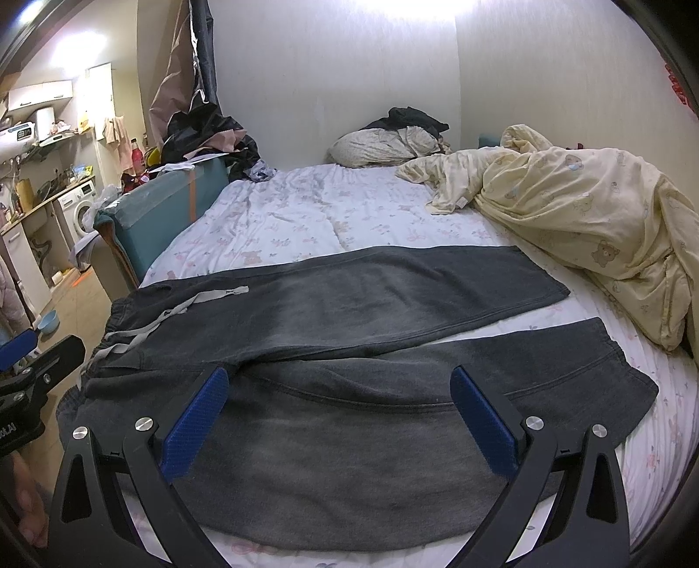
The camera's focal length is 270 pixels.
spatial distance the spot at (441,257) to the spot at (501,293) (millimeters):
156
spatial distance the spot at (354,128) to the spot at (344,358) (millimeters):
1542
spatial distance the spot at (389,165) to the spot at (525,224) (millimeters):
996
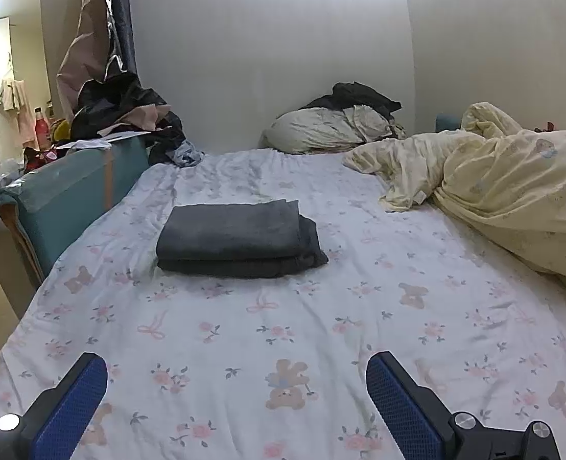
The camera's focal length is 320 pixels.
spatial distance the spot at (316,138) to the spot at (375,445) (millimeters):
1357
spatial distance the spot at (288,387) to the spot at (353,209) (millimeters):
548
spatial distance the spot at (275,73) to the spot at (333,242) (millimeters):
1244
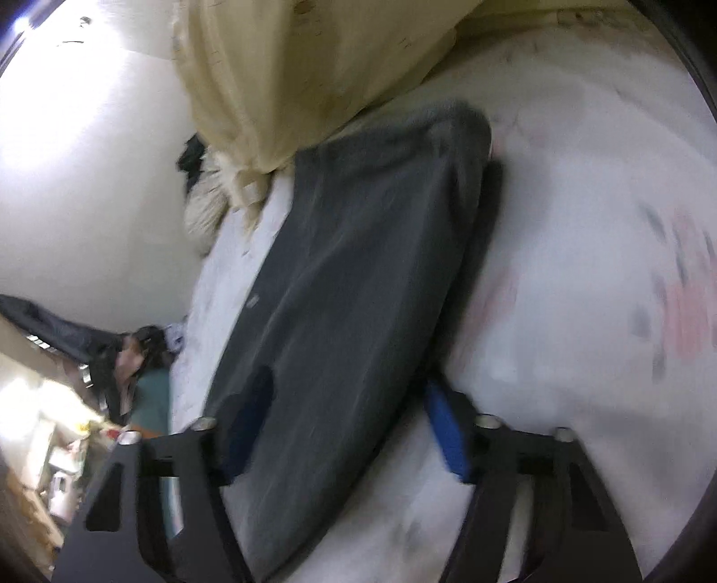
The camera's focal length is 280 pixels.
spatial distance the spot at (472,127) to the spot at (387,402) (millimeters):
119
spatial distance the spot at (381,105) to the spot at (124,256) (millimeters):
1537
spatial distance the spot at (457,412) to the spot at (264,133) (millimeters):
291
